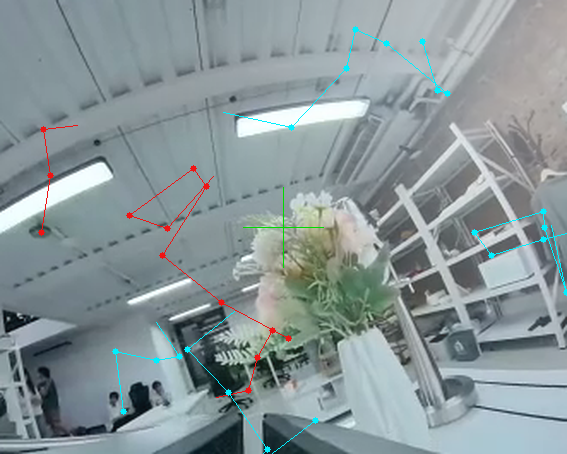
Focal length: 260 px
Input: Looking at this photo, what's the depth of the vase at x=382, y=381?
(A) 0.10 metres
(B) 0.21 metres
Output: B
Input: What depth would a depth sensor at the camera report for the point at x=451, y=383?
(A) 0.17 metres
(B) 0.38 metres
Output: B
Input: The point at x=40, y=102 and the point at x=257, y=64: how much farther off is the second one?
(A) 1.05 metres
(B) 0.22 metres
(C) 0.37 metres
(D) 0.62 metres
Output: D
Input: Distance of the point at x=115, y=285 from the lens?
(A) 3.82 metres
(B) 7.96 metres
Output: A
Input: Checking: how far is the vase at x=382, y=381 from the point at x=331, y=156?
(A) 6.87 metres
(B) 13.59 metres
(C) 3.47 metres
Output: C
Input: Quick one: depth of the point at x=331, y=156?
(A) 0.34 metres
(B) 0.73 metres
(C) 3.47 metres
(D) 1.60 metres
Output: C
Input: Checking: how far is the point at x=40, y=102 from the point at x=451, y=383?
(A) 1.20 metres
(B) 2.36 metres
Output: B
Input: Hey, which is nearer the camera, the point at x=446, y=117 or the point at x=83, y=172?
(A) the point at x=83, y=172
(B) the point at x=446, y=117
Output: A
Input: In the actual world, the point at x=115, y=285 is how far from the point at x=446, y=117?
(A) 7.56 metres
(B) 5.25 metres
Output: B
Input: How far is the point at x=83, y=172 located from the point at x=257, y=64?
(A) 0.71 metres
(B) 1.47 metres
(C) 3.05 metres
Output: B
